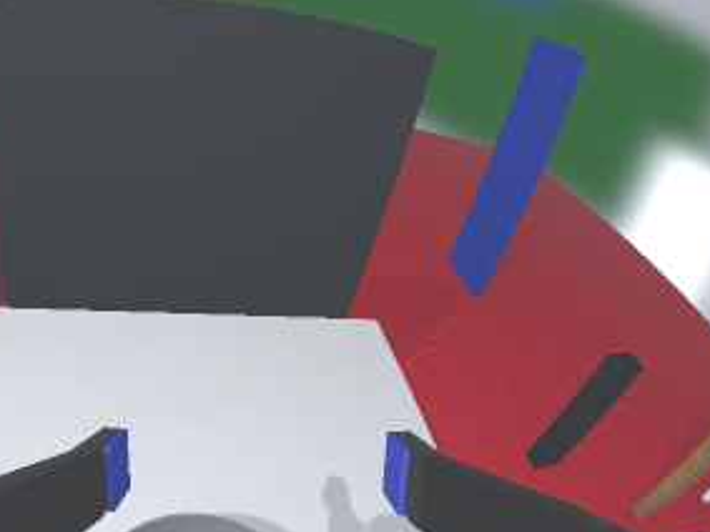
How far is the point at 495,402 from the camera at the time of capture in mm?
1690

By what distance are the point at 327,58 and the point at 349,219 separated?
25.3cm

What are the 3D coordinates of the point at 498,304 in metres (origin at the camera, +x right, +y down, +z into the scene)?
(0.738, 0.184, 2.320)

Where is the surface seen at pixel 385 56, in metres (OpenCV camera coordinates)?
(0.050, -0.281, 0.590)

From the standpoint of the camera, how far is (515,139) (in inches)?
81.23

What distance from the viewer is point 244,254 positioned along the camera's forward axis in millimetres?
699

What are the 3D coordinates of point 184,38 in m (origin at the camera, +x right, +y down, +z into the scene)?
(-0.191, -0.280, 0.492)

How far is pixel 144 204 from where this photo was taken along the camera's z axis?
59.6cm

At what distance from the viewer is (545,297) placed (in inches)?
101.90

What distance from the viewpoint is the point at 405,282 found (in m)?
2.208

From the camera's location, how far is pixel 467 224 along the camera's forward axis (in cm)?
238.3

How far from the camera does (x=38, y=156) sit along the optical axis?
19.64 inches

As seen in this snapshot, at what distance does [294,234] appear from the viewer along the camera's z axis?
2.324ft
